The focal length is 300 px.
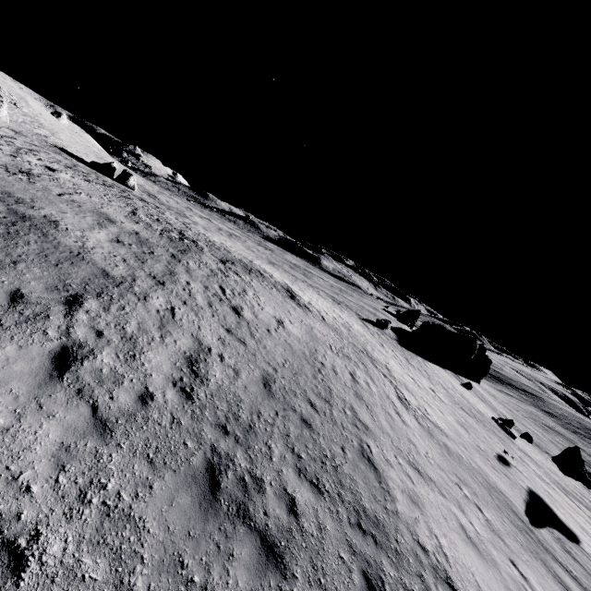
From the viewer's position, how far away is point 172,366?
837cm

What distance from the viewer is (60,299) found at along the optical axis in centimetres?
799

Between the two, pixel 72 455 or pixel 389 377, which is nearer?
pixel 72 455

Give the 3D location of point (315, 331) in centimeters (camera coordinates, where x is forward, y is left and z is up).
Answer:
(1902, -128, -229)

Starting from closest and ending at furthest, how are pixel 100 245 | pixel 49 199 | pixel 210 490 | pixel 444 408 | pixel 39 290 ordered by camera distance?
1. pixel 210 490
2. pixel 39 290
3. pixel 100 245
4. pixel 49 199
5. pixel 444 408

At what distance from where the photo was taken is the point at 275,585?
5.23m

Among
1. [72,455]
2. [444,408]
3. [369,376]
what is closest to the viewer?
[72,455]

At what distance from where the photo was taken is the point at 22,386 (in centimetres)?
561

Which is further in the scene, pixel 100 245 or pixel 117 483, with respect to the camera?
pixel 100 245

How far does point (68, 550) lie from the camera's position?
4215 mm

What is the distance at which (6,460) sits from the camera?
461 centimetres

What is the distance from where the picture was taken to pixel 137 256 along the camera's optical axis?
527 inches

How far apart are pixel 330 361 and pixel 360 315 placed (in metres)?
27.2

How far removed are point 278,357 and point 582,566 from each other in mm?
17484

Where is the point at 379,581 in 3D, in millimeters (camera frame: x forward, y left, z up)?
(6367, -1801, -6158)

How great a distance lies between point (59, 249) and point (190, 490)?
9.02 m

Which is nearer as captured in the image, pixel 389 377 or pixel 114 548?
pixel 114 548

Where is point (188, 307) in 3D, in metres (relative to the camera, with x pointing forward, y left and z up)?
(11.72, 4.23, -0.46)

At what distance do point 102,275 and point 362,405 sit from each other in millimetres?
11586

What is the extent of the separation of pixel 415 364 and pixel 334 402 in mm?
23513

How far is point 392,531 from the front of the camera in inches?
307

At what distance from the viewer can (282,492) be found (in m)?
6.89

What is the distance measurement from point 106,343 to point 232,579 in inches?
230
